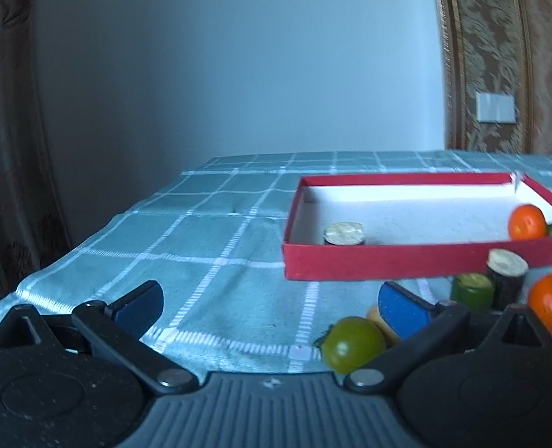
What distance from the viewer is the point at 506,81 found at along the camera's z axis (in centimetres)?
80.0

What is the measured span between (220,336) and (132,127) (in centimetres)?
83.3

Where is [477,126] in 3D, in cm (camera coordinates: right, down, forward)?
(62.7, -29.2, 84.7)

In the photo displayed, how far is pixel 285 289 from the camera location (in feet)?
0.847

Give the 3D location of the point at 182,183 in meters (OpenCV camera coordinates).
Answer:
(-0.171, -0.073, 0.581)

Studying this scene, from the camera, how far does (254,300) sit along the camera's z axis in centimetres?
24.8

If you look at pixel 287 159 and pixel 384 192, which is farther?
pixel 287 159

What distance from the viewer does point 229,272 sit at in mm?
286

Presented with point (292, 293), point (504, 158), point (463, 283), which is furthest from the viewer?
point (504, 158)

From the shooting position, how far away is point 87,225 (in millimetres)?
950

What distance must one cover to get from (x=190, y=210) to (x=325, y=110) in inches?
23.43

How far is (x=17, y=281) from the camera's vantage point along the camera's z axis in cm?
71.4

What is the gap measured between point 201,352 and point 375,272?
5.71 inches

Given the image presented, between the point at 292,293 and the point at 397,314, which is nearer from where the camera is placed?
the point at 397,314

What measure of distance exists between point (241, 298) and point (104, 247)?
0.204m

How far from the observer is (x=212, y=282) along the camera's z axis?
27.4 cm

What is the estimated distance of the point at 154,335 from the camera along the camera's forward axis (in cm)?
21.1

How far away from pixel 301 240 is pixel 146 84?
2.474 feet

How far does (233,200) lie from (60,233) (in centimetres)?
79.9

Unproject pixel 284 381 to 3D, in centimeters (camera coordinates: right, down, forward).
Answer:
(0.2, 3.3, 6.2)

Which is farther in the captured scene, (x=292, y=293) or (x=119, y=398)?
(x=292, y=293)

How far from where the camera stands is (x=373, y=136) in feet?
3.009

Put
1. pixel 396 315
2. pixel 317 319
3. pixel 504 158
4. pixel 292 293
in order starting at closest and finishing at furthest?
pixel 396 315
pixel 317 319
pixel 292 293
pixel 504 158
